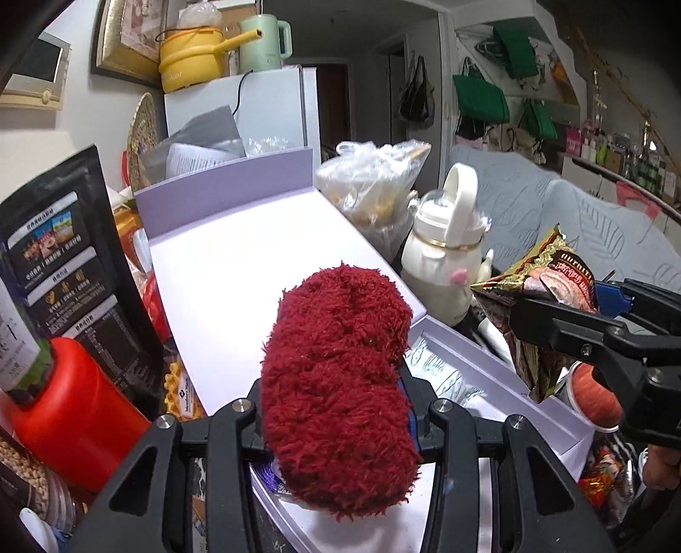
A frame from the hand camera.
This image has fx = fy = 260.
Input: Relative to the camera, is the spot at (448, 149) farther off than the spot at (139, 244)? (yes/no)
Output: Yes.
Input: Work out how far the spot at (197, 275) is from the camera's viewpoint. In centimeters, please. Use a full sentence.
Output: The spot at (197, 275) is at a depth of 21.9 cm.
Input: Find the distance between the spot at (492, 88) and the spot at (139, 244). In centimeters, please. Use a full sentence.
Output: The straight-line distance between the spot at (492, 88) and the spot at (139, 244) is 208.3 cm.
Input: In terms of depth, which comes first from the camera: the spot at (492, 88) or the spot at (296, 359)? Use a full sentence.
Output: Looking at the spot at (492, 88) and the spot at (296, 359), what sits nearer the lens is the spot at (296, 359).
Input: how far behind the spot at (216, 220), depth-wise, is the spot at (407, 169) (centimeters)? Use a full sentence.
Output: From the viewpoint, the spot at (407, 169) is farther than the spot at (216, 220) by approximately 7.3 cm.
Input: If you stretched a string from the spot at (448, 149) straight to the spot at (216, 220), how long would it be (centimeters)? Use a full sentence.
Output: As the crow flies, the spot at (448, 149) to the spot at (216, 220) is 180.7 cm.
